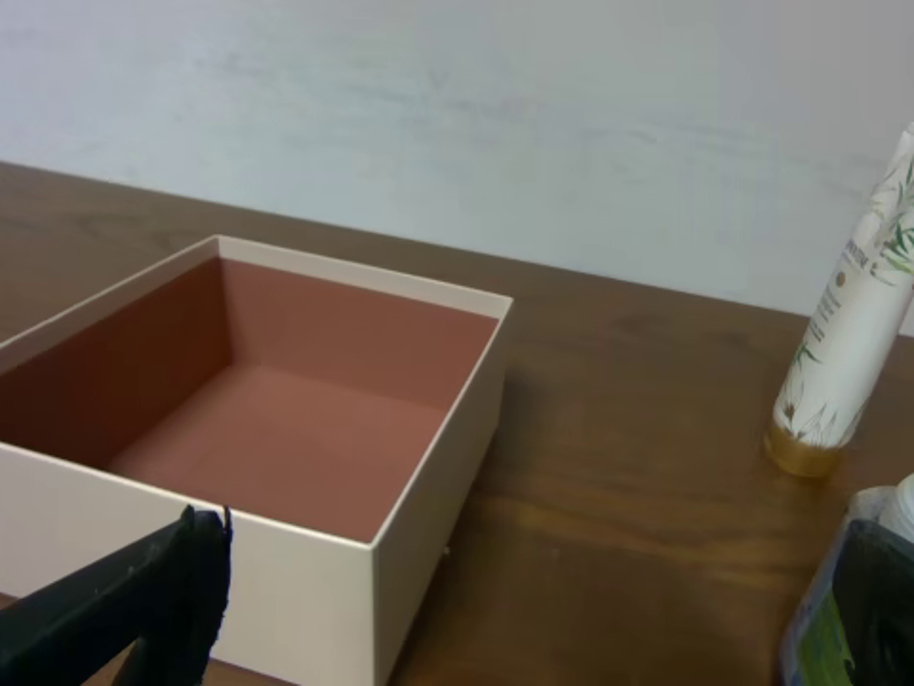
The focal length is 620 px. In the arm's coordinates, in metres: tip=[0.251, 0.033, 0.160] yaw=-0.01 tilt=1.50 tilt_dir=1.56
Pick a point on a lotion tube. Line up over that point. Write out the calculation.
Lotion tube: at (871, 303)
Going straight down, the gripper lands: below the image
Offset right in the image ≈ 0.181 m
Offset up in the image ≈ 0.226 m
Image right, in the arm's axes = (cos(yaw), sin(yaw)) = (cos(-0.01), sin(-0.01)) = (1.000, -0.010)
Image up, in the arm's axes = (-sin(yaw), cos(yaw)) = (0.010, 1.000)
Move = offset right · image right + offset up · image up = 0.181 · (1.000, -0.010) + 0.226 · (0.010, 1.000) = (0.183, 0.224) m
Goal = tip + move = (0.251, 0.033) + (0.183, 0.224) = (0.434, 0.257) m
Length of the move = √(0.183² + 0.224²) = 0.289 m
Lined up before moving (within 0.02 m)? 0.289 ≥ 0.02, so no
